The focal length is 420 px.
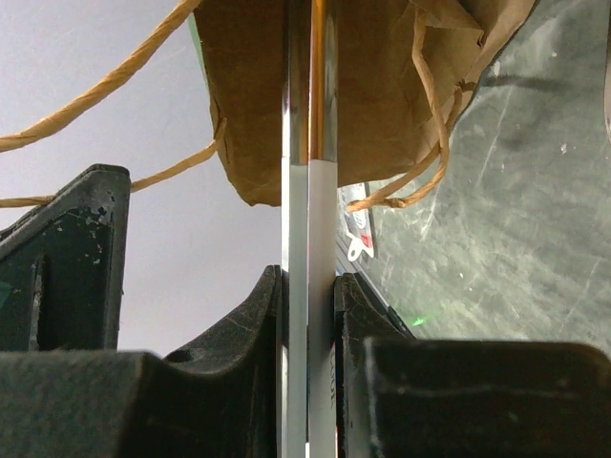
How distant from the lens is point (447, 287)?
0.283 meters

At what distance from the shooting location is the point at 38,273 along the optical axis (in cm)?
14.2

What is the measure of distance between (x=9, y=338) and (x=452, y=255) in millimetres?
229

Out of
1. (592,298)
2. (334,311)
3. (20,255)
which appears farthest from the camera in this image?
(592,298)

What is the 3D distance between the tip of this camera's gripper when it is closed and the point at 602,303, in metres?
0.116

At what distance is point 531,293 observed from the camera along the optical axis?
0.652 feet

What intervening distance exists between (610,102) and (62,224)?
18.2 centimetres

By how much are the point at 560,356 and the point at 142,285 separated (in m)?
0.656

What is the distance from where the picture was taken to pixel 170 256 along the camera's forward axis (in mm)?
619

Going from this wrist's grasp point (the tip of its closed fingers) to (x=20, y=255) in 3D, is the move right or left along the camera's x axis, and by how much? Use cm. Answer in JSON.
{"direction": "left", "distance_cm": 9.7}

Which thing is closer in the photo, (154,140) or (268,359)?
(268,359)

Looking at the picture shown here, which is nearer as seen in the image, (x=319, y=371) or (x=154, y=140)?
(x=319, y=371)

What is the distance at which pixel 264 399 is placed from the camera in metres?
0.074

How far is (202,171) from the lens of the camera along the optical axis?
57.1 centimetres

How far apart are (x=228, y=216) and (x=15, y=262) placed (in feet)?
1.568

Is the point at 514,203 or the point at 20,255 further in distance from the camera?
the point at 514,203

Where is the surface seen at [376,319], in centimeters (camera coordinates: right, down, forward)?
(1.6, 2.1, 9.4)

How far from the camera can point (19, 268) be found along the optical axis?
141mm

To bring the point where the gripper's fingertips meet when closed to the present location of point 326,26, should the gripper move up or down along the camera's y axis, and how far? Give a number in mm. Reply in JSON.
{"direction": "up", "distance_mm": 80}

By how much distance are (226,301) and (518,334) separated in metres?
0.539

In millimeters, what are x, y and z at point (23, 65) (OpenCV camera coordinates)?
(-298, -173, 455)

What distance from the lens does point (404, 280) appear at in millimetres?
356

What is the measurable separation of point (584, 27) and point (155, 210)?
1.762 ft

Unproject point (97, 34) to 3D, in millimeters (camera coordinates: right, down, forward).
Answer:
(-224, -211, 460)

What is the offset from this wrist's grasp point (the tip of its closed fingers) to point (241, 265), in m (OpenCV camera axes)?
(-0.106, 0.040, 0.519)

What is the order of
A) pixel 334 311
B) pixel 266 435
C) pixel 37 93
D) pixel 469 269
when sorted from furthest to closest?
1. pixel 37 93
2. pixel 469 269
3. pixel 334 311
4. pixel 266 435

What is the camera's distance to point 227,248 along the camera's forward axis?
2.114ft
